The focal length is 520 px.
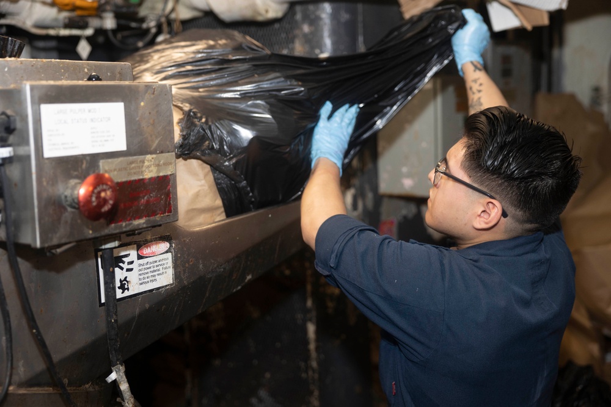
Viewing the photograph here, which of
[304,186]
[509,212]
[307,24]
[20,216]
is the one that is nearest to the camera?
[20,216]

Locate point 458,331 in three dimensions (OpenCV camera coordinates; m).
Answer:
(0.26, 0.22, 0.90)

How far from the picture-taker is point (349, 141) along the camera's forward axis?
134 cm

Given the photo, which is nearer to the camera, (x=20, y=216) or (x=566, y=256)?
(x=20, y=216)

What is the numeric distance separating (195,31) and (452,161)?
2.42ft

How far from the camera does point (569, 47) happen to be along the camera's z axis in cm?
255

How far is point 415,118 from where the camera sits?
1.83m

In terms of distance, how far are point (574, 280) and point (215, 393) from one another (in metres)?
1.49

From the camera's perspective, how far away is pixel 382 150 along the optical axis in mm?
1892

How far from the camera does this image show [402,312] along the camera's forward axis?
0.90 meters

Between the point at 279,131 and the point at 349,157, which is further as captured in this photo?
the point at 349,157

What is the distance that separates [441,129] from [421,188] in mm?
220

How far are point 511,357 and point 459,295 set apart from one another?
179 millimetres

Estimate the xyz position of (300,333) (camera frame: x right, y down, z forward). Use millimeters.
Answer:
(-16, 468, 1866)

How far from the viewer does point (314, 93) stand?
120 centimetres

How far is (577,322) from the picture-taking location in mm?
1917

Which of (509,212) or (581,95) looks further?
(581,95)

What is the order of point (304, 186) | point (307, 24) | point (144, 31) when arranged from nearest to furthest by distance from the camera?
point (304, 186) < point (307, 24) < point (144, 31)

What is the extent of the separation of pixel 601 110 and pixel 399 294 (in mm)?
2108

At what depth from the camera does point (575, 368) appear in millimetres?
1733

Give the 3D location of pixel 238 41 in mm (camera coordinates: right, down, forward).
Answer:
(-162, -394, 1257)

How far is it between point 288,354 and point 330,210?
1.06 metres

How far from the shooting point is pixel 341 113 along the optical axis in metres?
1.27
